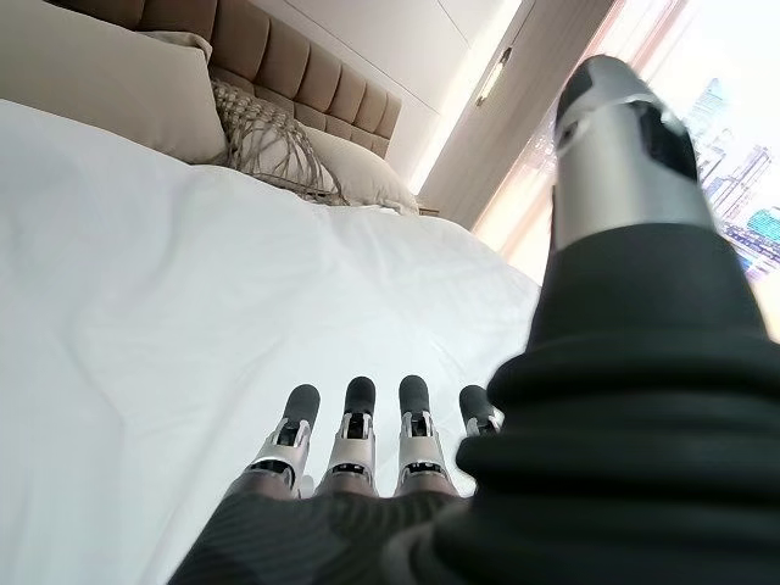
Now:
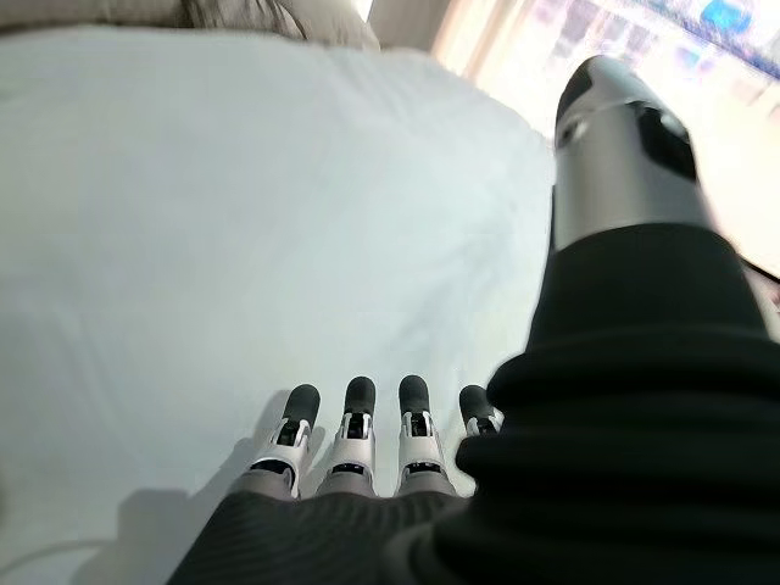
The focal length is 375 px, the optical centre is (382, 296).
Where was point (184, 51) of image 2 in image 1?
[140, 193]
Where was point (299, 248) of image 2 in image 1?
[41, 438]
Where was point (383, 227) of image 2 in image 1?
[201, 422]
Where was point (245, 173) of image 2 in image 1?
[72, 324]
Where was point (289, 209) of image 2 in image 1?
[85, 377]
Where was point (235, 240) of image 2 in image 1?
out of view
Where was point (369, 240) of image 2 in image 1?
[161, 441]
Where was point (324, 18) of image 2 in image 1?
[364, 182]
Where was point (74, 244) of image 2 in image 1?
out of view
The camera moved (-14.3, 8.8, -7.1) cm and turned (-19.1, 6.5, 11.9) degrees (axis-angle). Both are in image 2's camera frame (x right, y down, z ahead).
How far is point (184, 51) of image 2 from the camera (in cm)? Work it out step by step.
In image 1: (140, 193)
Lens distortion: small
With the camera's turn undone = (140, 193) rotated by (19.1, -6.5, -11.9) degrees = (-5, 97)
Parallax in x = -5 - 184 = -189 px
Pixels from centre = -5 - 382 = -387 px
Depth = (focal length * move right - pixels from centre * move ahead) / parallax = (375 * (-14.3) - (-387) * (-7.1)) / (-189) = (-5362.5 - 2747.7) / (-189) = -8110.2 / (-189) = 42.9 cm
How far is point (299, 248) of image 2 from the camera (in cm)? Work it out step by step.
In image 1: (41, 438)
Lens distortion: small
With the camera's turn undone = (41, 438) rotated by (19.1, -6.5, -11.9) degrees = (21, 386)
Parallax in x = 21 - 299 = -278 px
Pixels from centre = 21 - 382 = -361 px
Depth = (focal length * move right - pixels from centre * move ahead) / parallax = (375 * (-14.3) - (-361) * (-7.1)) / (-278) = (-5362.5 - 2563.1) / (-278) = -7925.6 / (-278) = 28.5 cm
